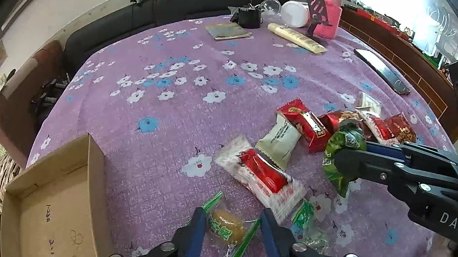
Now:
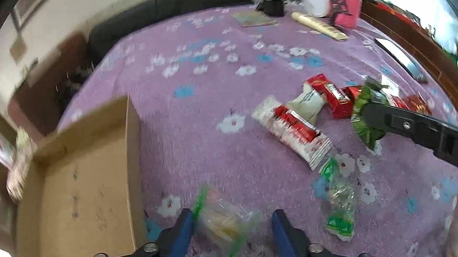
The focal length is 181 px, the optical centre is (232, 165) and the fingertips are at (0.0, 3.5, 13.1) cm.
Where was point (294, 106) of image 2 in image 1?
[266, 145]
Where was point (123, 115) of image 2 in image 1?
[85, 156]
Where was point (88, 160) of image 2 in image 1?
[57, 200]
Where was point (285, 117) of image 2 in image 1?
[250, 163]
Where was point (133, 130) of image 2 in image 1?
[98, 169]
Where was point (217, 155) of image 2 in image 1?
[183, 204]
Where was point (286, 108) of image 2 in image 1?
[254, 152]
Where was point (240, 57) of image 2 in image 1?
[209, 80]
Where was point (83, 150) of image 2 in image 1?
[52, 188]
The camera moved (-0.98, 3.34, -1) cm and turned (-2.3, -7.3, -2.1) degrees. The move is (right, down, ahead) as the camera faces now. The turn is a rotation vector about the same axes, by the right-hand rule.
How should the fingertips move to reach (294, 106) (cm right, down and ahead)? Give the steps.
In image 1: (266, 145)
Lens distortion: too large to triangulate
Estimated depth ≈ 15.4 cm
Right of the camera ≈ 5.8 cm
Down from the camera ≈ -5.5 cm
From the fingertips = (right, down, depth) − fingertips = (5.8, -5.5, 15.4) − (0.0, 3.5, 13.1) = (5.8, -9.0, 2.3) cm
Between the fingers? no
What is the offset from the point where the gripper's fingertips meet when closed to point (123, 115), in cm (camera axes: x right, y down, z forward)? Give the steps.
In image 1: (85, 156)
Lens distortion: too large to triangulate
Estimated depth ≈ 17.4 cm
Right of the camera ≈ -12.5 cm
Down from the camera ≈ -5.7 cm
From the fingertips = (right, down, depth) − fingertips = (-12.5, -5.7, 17.4) − (0.0, 3.5, 13.1) = (-12.5, -9.2, 4.3) cm
Between the fingers? no
